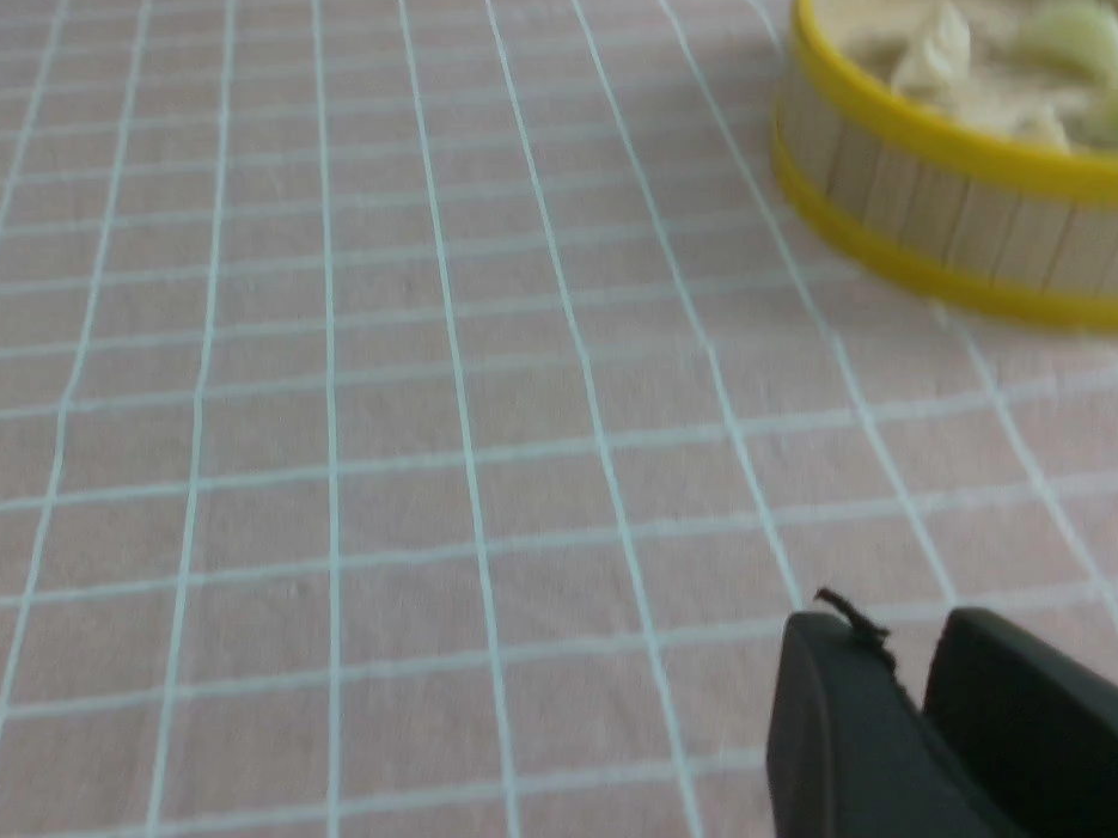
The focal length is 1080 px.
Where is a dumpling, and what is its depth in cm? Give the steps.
Location: (934, 62)
Opposite edges: (911, 40), (968, 70)
Apparent span = sqrt((968 - 911)^2 + (70 - 40)^2) = 64 px
True span: about 2.9 cm
Distance = focal length * true span / apparent span = 1080 * 2.9 / 64 = 48.9 cm
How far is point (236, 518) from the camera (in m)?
0.370
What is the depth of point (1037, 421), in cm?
38.8
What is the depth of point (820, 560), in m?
0.351
